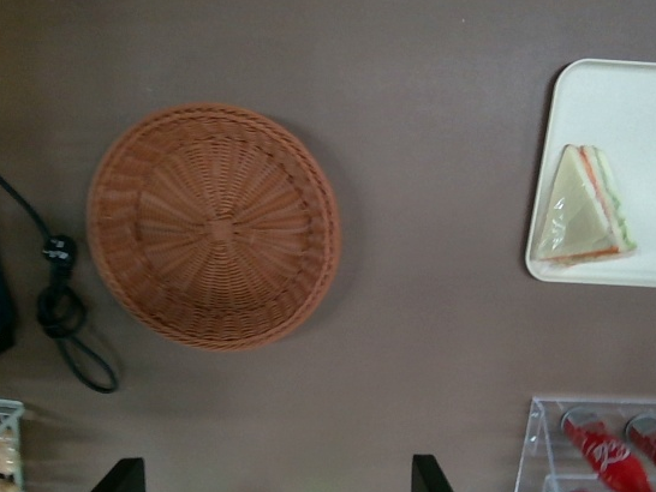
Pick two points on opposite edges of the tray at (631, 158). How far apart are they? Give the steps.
Physical span ≈ 27.3 cm
Opposite edges: (625, 285), (637, 62)
Span in pixels = √((637 − 625)² + (285 − 62)²) = 223 px
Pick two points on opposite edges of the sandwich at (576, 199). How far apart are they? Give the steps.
Physical span ≈ 14.3 cm
Opposite edges: (569, 145), (585, 260)
Span in pixels = √((585 − 569)² + (260 − 145)²) = 116 px
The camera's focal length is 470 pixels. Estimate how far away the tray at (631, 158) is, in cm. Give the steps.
Distance from the camera = focal length × physical span ÷ span in pixels = 470 × 27.3 ÷ 223 = 57.5 cm
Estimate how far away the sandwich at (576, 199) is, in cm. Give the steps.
Distance from the camera = focal length × physical span ÷ span in pixels = 470 × 14.3 ÷ 116 = 57.9 cm
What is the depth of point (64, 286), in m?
0.607
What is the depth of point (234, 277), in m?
0.602
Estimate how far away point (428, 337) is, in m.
0.641
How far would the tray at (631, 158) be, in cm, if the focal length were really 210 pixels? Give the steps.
Distance from the camera = focal length × physical span ÷ span in pixels = 210 × 27.3 ÷ 223 = 25.7 cm
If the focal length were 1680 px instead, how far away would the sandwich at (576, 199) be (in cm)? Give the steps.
Distance from the camera = focal length × physical span ÷ span in pixels = 1680 × 14.3 ÷ 116 = 207.1 cm
